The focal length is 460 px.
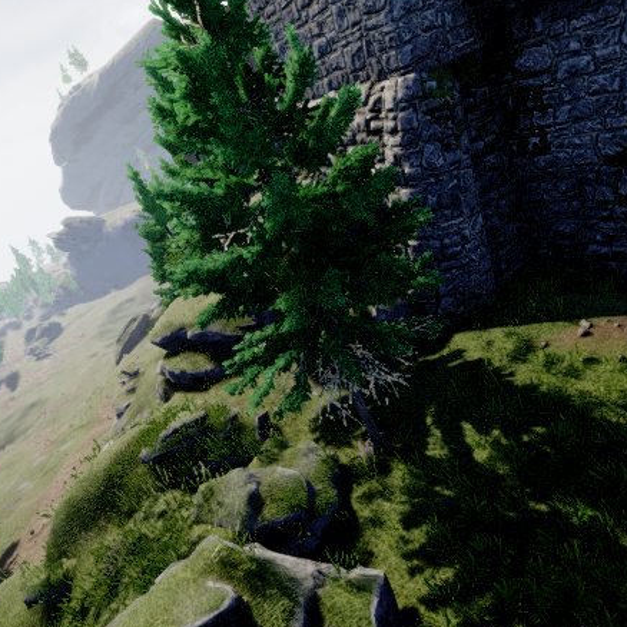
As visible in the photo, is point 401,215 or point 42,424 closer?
point 401,215

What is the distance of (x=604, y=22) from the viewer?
1325cm

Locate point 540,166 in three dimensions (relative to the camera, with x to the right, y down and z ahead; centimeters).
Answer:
(817, -520, 1678)

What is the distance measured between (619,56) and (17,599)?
2517cm

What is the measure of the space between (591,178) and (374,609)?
49.0ft

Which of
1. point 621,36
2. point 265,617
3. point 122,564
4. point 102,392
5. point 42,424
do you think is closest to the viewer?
point 265,617

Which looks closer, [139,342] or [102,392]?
[102,392]

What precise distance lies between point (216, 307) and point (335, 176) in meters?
3.80

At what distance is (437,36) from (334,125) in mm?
9550

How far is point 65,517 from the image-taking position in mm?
15371

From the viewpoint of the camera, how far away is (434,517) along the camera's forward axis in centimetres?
965

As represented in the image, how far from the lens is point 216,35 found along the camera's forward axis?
8.17 meters

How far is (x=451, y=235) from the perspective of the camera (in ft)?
50.2

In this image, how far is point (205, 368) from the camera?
70.4 ft

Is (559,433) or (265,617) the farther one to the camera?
(559,433)

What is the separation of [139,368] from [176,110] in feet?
143

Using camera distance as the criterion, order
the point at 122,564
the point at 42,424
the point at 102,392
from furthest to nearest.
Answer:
the point at 42,424, the point at 102,392, the point at 122,564

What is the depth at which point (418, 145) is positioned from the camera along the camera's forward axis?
15.0 m

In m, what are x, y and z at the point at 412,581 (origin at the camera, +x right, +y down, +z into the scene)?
(2.06, 5.58, 9.03)

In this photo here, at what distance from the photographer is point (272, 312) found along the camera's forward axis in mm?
18531

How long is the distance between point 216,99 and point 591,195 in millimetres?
13558

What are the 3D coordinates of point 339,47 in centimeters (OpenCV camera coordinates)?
(97, -940, 1718)

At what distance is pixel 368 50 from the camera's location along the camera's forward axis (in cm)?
1607
